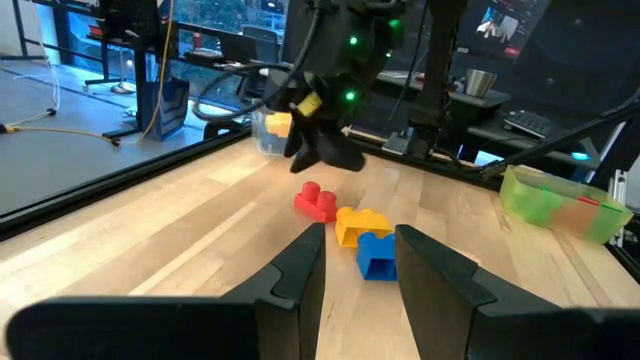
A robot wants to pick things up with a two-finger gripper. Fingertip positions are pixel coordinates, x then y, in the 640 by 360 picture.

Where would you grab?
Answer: [[340, 251], [399, 244]]

